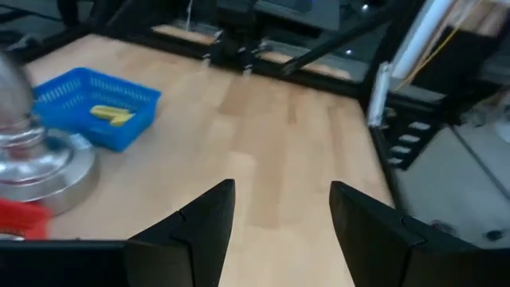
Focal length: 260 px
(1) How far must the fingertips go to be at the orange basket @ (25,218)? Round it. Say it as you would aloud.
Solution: Twenty-eight centimetres.
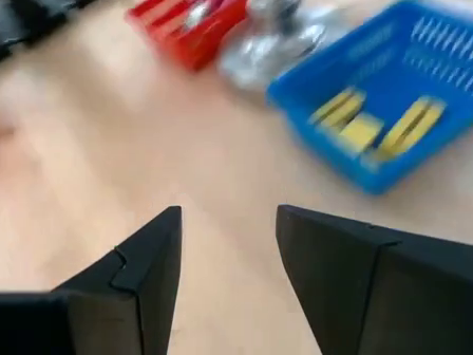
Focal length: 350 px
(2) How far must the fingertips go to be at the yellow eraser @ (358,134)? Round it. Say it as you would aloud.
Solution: Nineteen centimetres.
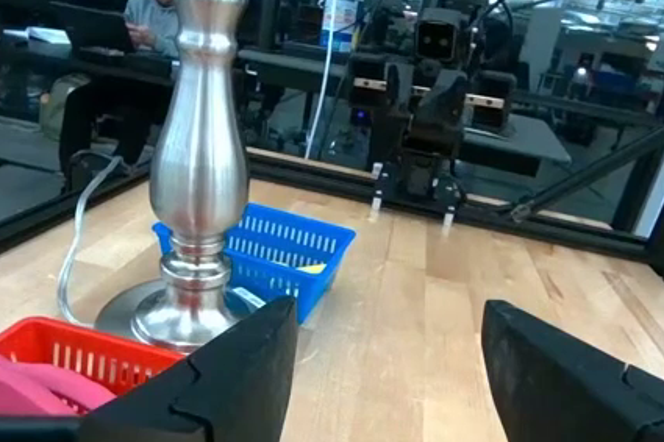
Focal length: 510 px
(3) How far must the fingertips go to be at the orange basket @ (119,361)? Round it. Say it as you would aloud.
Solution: Twenty-two centimetres.
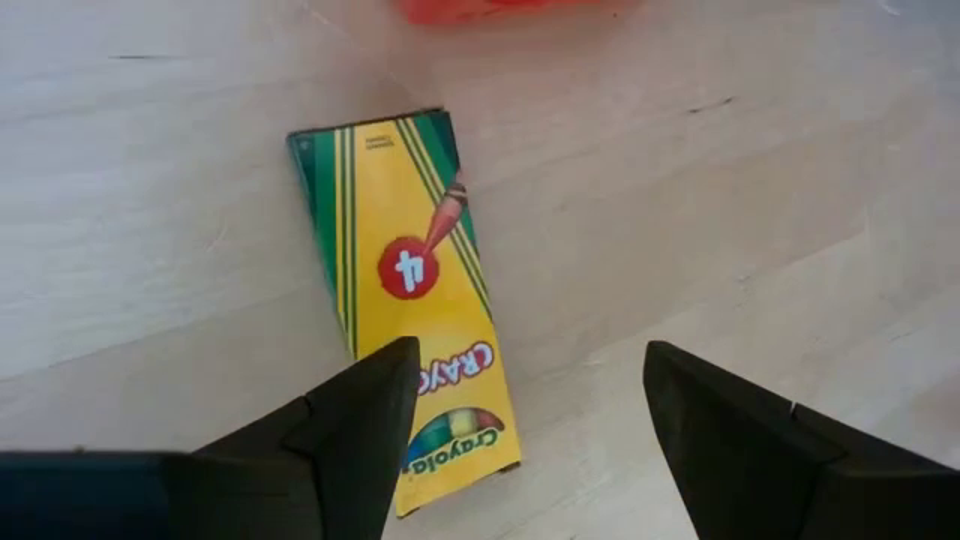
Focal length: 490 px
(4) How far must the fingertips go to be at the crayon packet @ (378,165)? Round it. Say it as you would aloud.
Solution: Six centimetres.
